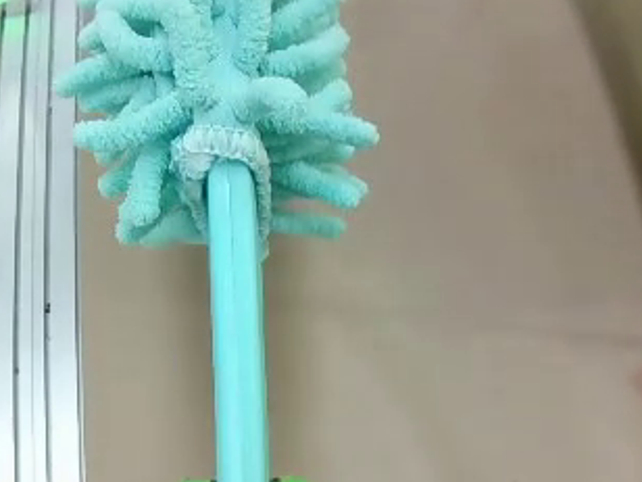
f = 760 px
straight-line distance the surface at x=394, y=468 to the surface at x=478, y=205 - 19.2 cm
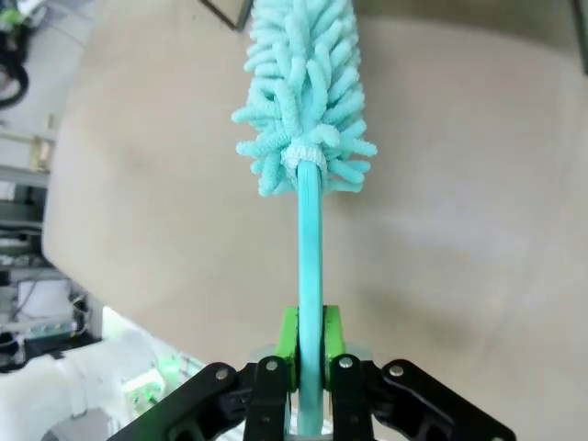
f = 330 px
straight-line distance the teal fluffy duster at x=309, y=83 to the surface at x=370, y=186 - 16.4 cm
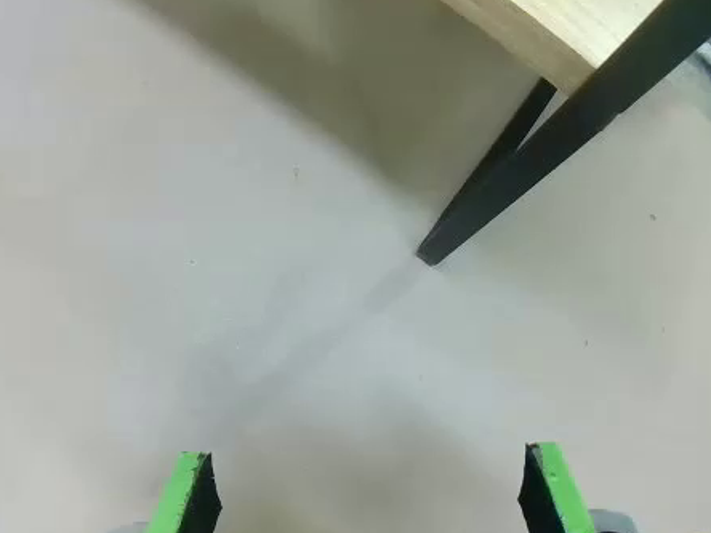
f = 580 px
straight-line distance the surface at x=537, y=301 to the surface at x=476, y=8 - 18.1 cm
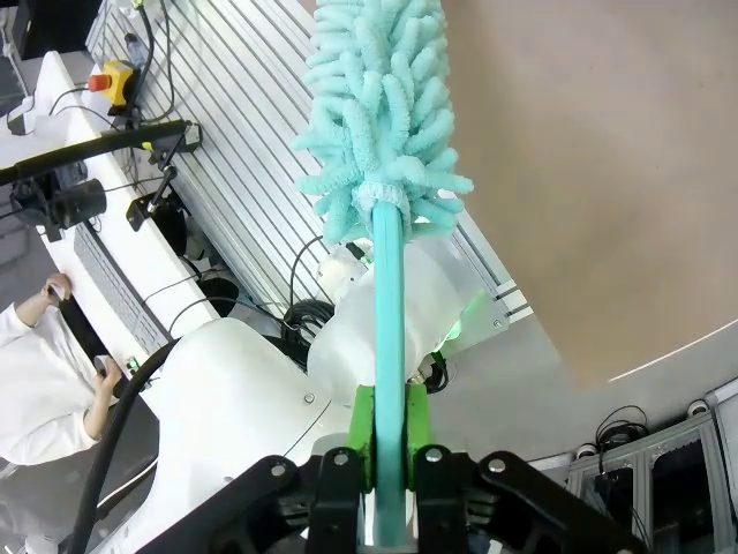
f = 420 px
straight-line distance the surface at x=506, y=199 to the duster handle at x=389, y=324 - 29.4 cm
